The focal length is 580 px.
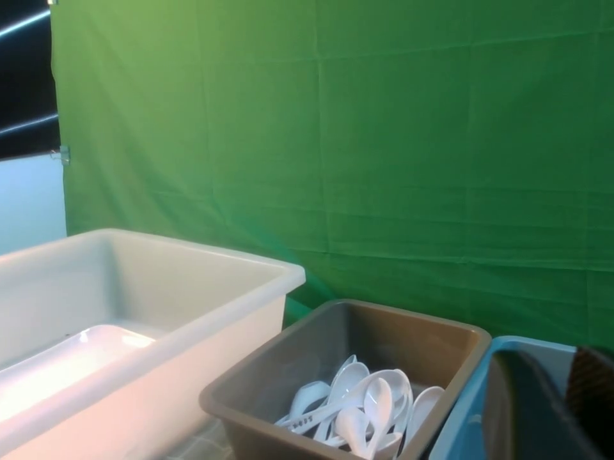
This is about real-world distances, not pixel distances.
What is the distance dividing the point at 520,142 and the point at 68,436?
53.9cm

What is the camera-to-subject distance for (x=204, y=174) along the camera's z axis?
86.9cm

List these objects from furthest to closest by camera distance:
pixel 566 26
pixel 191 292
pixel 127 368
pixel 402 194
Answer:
1. pixel 191 292
2. pixel 402 194
3. pixel 566 26
4. pixel 127 368

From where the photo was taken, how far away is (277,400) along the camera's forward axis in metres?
0.665

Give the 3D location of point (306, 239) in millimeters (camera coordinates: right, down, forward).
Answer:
(-1, 14, 812)

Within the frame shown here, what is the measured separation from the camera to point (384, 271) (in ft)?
2.509

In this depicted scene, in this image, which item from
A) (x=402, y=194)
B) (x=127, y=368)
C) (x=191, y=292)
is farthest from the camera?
(x=191, y=292)

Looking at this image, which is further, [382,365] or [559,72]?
[382,365]

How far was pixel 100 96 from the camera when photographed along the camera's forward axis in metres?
0.931

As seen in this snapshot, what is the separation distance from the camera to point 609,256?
2.071 ft

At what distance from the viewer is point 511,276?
687 mm

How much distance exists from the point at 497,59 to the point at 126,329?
2.149 feet

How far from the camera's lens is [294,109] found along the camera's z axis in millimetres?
775

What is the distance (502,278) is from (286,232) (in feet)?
0.988

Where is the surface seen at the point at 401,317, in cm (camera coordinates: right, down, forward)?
(12.2, 11.4, 74.1)

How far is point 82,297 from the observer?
0.908 meters

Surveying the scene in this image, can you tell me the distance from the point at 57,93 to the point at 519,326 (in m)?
0.792

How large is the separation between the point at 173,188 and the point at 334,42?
34.1 centimetres

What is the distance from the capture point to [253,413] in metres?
0.630

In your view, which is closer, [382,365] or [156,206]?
[382,365]

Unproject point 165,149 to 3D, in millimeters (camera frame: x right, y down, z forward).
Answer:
(-212, -122, 893)

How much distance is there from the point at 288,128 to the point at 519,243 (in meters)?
0.334
